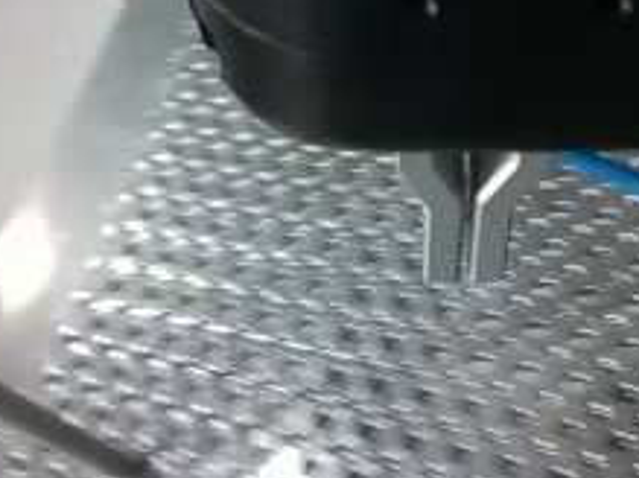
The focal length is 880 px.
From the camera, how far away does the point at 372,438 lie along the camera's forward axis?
37.1 centimetres

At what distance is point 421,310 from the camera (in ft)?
1.29

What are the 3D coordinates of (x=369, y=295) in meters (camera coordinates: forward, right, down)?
(0.404, 0.023, 0.026)

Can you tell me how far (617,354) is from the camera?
36.0 cm

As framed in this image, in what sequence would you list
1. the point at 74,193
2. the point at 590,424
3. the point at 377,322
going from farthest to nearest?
the point at 74,193 > the point at 377,322 > the point at 590,424

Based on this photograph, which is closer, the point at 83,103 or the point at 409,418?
the point at 409,418

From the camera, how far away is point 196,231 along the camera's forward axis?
44.3 centimetres

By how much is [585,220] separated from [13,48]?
1.206 ft

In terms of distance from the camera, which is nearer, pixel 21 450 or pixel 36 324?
pixel 21 450

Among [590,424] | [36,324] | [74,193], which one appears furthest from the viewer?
[74,193]

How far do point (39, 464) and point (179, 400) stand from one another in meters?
0.07

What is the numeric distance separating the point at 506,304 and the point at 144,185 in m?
0.20

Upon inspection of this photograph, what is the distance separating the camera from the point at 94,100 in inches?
19.72

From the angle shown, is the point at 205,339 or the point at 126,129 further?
the point at 126,129

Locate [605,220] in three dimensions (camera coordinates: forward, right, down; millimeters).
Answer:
(391, 129, -9)

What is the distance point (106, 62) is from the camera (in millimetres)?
512

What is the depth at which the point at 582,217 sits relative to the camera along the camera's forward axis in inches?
15.47

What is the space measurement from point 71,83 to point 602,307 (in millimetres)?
340

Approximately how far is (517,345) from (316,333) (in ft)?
0.30

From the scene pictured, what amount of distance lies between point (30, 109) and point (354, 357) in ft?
0.88

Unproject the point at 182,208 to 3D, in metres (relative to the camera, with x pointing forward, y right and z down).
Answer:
(0.451, -0.068, -0.015)

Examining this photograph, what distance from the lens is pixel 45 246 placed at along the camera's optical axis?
1.516 ft

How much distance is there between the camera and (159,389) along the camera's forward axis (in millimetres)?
408
